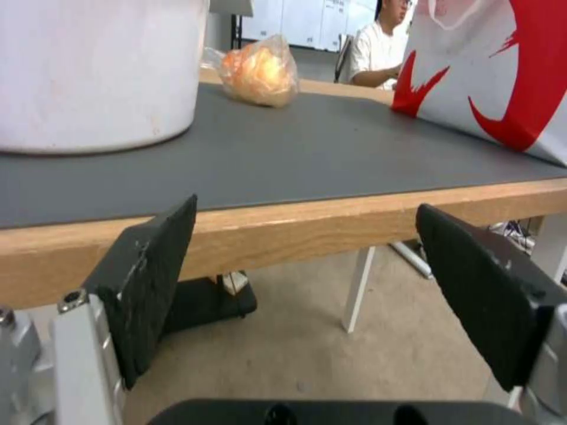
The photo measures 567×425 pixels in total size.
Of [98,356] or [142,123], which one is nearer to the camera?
[98,356]

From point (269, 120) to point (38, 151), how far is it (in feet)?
0.724

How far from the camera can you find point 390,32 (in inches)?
88.37

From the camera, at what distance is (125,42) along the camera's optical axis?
0.183 metres

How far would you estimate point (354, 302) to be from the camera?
1220 mm

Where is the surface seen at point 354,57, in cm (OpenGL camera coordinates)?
(53.7, 87.6, -213.1)

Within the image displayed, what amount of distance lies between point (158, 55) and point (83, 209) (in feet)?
0.330

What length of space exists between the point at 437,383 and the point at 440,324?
31.6 cm

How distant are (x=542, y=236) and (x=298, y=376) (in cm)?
79.4

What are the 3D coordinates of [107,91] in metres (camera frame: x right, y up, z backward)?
(-0.115, 0.060, -0.187)

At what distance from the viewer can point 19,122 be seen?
17.1cm

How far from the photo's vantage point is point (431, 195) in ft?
0.768

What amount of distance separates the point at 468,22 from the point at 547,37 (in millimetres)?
93

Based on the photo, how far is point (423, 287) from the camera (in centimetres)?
158.8

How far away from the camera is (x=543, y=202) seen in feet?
0.970

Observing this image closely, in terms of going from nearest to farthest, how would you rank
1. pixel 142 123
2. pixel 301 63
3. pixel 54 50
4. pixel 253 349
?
pixel 54 50 < pixel 142 123 < pixel 253 349 < pixel 301 63

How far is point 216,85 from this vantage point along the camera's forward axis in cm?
47.7

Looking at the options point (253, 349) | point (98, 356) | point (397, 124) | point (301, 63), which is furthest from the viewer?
point (301, 63)

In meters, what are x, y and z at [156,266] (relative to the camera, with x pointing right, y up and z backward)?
(-0.041, -0.013, -0.092)

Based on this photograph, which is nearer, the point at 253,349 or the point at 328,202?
the point at 328,202

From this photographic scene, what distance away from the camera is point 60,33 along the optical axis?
0.526 ft

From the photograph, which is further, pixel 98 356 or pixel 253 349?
pixel 253 349

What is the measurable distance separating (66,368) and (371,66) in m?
2.373
